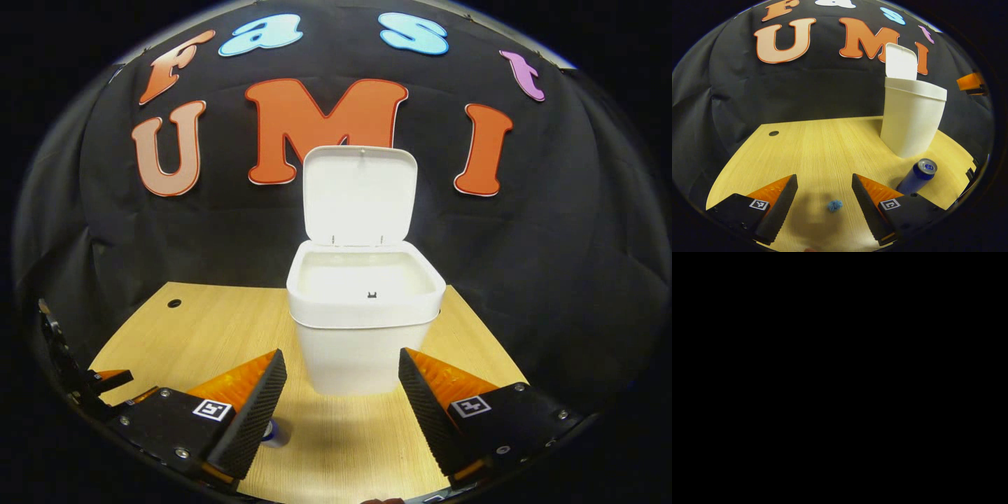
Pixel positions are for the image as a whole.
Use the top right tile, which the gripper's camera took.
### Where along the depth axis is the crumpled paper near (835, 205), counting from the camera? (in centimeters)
18.6 cm

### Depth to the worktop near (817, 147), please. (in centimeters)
40.7 cm

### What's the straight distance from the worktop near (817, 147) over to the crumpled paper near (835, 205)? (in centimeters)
25.7 cm

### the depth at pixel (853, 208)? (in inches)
7.3 in

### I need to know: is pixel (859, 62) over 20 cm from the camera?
yes

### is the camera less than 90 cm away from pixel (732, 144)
yes

